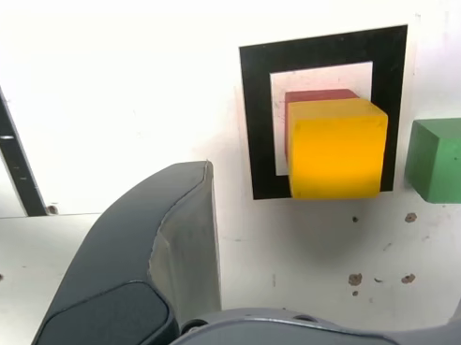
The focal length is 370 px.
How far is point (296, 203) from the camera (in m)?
0.269
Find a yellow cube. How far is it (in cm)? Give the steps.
Position in the image: (336, 137)
Edges: (289, 148), (384, 148)
Size in pixels = 384 - 289 = 95 px
Physical size: about 4.2 cm
Distance from the camera = focal length * physical size / size in pixels = 370 * 4.2 / 95 = 16.4 cm
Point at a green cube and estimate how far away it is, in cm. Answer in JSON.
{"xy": [459, 156], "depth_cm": 19.8}
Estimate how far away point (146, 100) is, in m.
0.248
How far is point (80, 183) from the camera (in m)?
0.285
